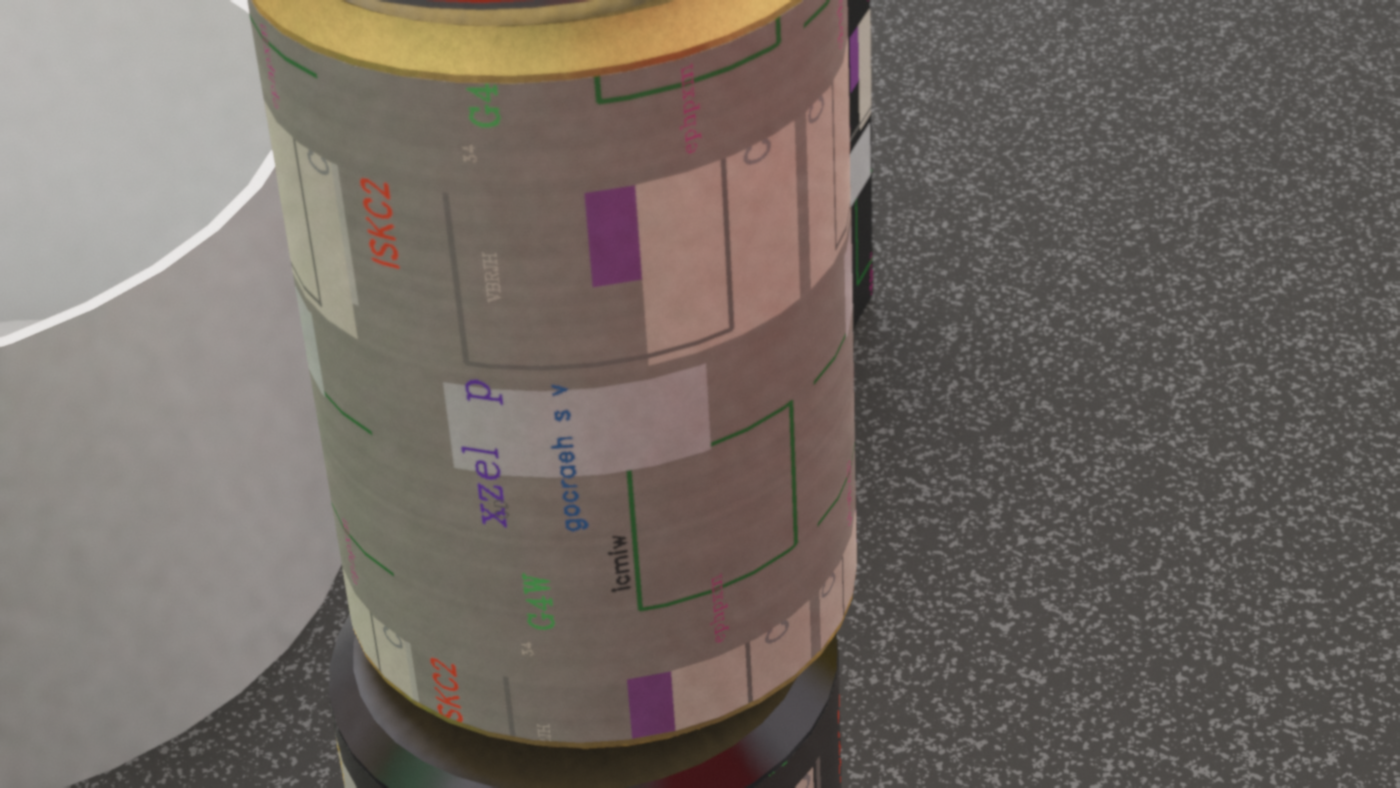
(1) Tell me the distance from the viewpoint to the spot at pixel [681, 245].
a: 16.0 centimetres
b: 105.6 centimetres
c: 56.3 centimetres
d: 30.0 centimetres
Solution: d: 30.0 centimetres
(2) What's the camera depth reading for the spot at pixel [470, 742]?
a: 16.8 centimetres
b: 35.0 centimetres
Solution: b: 35.0 centimetres
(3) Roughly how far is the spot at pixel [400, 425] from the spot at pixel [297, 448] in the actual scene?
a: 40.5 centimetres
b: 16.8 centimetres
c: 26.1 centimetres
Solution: c: 26.1 centimetres
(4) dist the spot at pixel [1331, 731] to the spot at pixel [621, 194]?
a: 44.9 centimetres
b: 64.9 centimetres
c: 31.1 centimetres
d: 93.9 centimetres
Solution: c: 31.1 centimetres
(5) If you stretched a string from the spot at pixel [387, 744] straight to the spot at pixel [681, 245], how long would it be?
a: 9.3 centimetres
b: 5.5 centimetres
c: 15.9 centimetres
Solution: a: 9.3 centimetres
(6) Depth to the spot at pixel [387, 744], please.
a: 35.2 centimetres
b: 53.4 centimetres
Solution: a: 35.2 centimetres
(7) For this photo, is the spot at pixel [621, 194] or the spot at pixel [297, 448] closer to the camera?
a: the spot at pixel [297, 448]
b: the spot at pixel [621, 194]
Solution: b: the spot at pixel [621, 194]
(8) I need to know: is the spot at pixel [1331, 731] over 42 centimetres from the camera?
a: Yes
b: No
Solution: a: Yes
